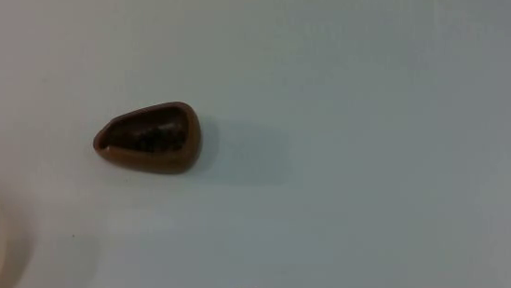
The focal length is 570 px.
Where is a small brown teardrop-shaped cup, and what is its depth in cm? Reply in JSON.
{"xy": [156, 138], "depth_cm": 52.5}
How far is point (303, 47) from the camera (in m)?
0.619
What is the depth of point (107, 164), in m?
0.516
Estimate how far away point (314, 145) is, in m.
0.524
